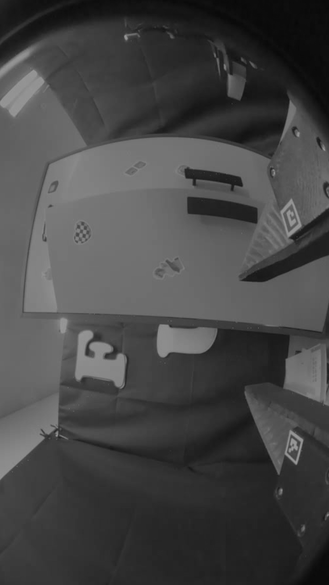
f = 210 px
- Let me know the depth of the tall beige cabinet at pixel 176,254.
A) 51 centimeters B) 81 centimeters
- A) 51 centimeters
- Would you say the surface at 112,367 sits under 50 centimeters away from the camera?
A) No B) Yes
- A) No
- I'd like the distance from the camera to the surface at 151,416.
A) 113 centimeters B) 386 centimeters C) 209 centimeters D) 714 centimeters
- A) 113 centimeters
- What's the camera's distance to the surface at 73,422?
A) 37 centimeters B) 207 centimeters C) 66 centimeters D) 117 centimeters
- D) 117 centimeters
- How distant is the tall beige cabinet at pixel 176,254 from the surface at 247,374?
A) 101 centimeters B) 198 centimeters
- A) 101 centimeters
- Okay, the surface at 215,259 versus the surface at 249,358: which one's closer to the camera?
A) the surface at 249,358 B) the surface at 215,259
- B) the surface at 215,259
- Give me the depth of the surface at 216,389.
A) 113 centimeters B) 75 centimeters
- A) 113 centimeters
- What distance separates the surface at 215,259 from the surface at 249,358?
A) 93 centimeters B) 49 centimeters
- A) 93 centimeters
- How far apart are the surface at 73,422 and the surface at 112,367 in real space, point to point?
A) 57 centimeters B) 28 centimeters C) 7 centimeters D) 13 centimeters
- A) 57 centimeters
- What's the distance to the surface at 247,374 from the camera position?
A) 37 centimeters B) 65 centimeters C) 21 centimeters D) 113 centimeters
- D) 113 centimeters
